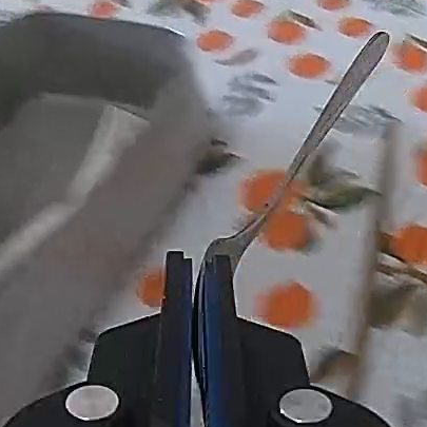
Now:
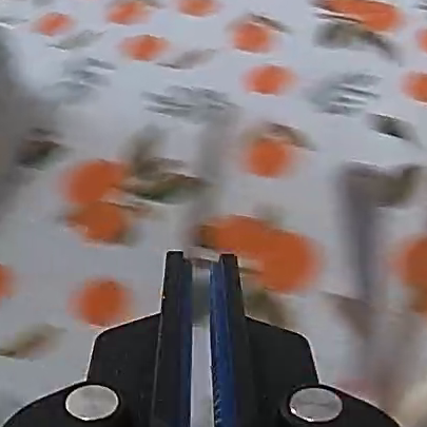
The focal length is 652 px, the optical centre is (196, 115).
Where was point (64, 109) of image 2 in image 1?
[234, 121]
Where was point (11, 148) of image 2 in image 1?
[190, 157]
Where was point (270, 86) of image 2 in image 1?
out of view
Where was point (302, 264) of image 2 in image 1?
out of view
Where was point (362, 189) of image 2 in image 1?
out of view
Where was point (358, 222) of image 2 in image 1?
out of view
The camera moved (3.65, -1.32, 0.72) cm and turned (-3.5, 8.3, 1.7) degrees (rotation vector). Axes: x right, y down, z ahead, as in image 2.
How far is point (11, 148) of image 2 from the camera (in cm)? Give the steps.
Match in image 1: (190, 157)
Lens distortion: too large to triangulate
Depth ≈ 27.5 cm
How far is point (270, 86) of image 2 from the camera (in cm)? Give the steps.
Match in image 1: out of view, so can't triangulate
Depth ≈ 31.1 cm
